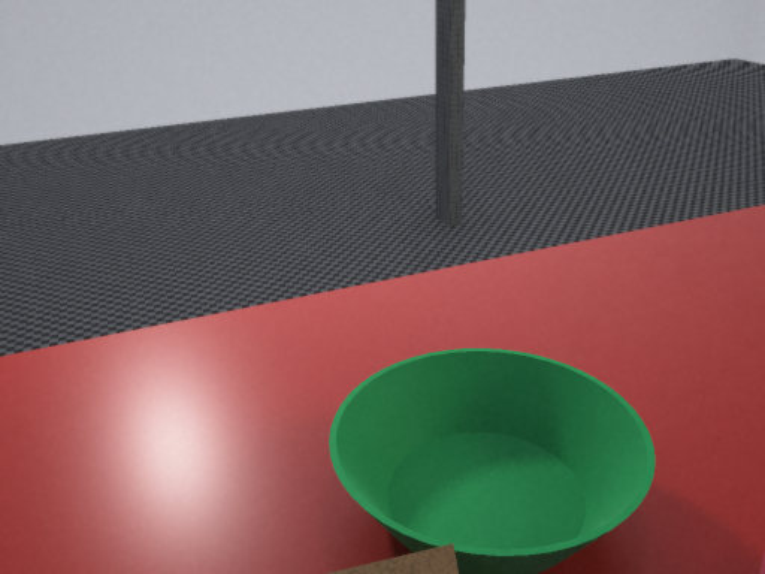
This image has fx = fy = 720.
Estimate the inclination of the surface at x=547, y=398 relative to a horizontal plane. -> 59°.
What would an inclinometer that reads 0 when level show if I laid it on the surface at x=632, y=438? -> 60°.
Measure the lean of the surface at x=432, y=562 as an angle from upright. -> 36°.
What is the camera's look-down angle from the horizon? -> 27°.
